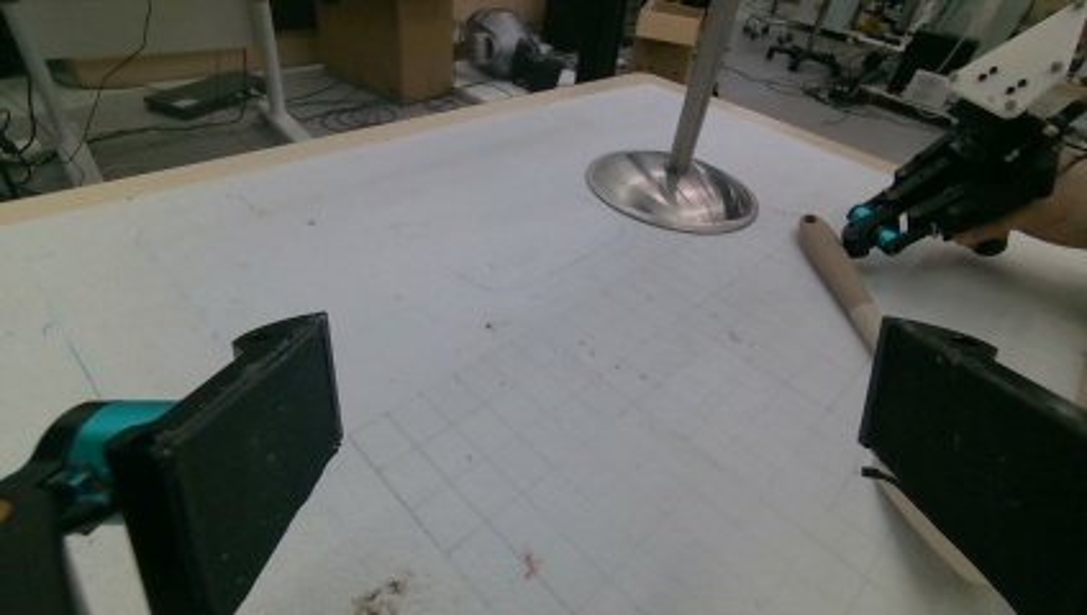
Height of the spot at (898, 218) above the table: 4.3 centimeters
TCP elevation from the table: 13.2 centimeters
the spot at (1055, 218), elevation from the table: 6.7 centimeters
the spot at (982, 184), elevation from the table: 8.1 centimeters
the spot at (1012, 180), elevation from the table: 8.9 centimeters
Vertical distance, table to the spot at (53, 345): 0.0 centimeters
